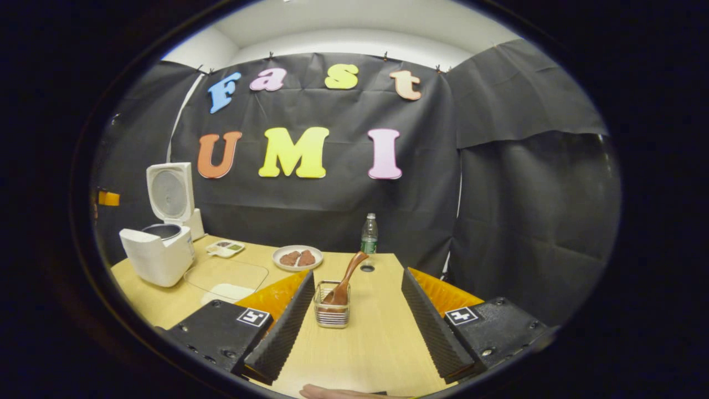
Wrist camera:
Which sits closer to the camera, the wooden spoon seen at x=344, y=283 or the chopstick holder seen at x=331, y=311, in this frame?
Going with the chopstick holder.
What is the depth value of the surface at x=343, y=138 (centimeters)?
That's 86.6 cm.
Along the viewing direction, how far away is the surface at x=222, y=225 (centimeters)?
Close to 80.5 cm.
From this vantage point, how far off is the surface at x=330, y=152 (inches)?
The camera is 34.1 in from the surface at x=330, y=152.
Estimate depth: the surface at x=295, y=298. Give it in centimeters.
Maybe 9.7 cm.
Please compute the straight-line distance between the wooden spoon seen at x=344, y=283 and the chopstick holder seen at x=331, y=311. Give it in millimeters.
roughly 80 mm
